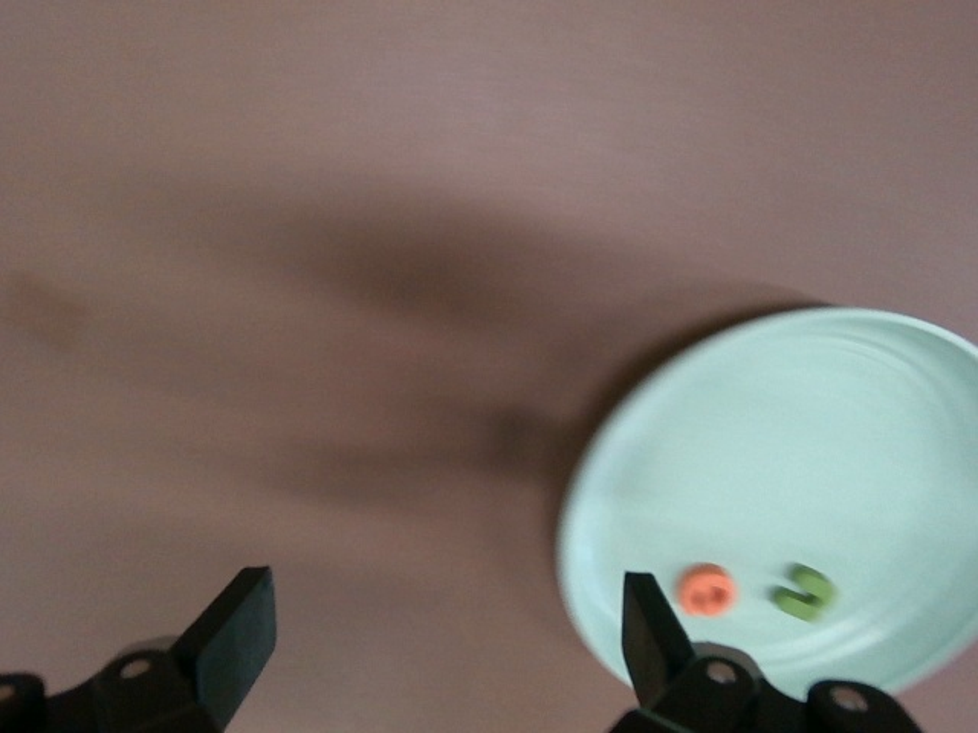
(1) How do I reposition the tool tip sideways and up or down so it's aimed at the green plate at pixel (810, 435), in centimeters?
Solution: right 15 cm / up 2 cm
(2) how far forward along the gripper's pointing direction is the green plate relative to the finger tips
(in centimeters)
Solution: 9 cm
